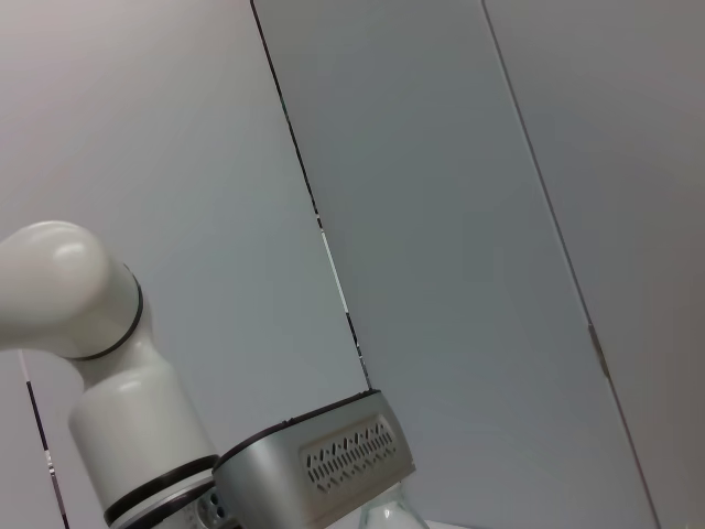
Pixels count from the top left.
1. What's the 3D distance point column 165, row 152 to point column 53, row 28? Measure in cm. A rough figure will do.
20 cm
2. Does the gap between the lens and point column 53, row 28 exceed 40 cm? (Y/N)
Y
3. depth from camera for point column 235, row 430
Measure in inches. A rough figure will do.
33 in
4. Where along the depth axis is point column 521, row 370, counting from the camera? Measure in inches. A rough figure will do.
26 in
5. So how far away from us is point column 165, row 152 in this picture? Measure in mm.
880 mm
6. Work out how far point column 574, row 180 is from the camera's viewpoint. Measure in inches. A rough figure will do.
22 in
